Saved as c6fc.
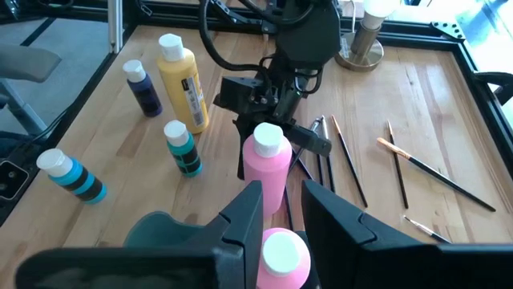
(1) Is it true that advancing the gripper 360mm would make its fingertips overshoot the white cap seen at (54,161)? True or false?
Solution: true
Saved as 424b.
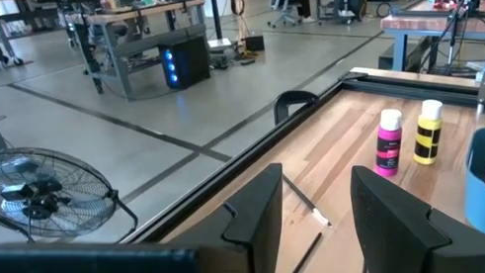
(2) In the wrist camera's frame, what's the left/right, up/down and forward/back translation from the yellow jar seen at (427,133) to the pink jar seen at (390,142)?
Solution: left 62mm, down 14mm, back 21mm
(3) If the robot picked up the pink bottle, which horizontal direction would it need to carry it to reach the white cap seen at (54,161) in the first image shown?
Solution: left
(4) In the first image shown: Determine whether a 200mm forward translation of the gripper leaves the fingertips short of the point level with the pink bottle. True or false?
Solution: false
